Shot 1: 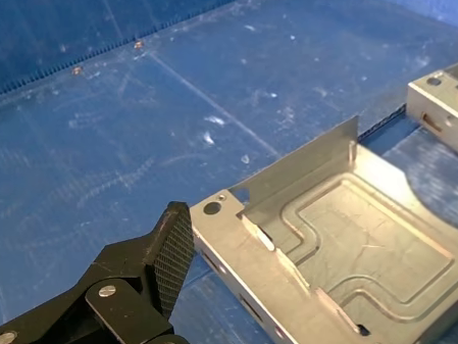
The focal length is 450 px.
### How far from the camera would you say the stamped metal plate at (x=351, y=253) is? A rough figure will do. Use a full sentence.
The distance between the lens and the stamped metal plate at (x=351, y=253) is 20cm.

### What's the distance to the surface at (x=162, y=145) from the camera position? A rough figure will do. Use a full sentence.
The distance from the camera to the surface at (x=162, y=145) is 29cm.

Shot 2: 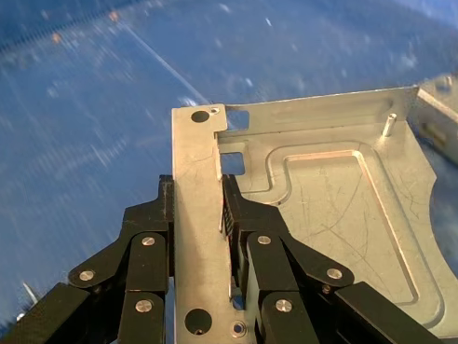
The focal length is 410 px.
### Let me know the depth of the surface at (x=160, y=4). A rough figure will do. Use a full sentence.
The surface at (x=160, y=4) sits 36cm from the camera.

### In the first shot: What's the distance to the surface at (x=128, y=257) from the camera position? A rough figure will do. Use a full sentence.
The surface at (x=128, y=257) is at a depth of 13cm.

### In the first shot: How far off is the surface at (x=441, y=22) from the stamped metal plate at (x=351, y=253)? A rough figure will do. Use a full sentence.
In the real scene, the stamped metal plate at (x=351, y=253) and the surface at (x=441, y=22) are separated by 24cm, point to point.

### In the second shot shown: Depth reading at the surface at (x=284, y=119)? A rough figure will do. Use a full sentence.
The surface at (x=284, y=119) is at a depth of 21cm.

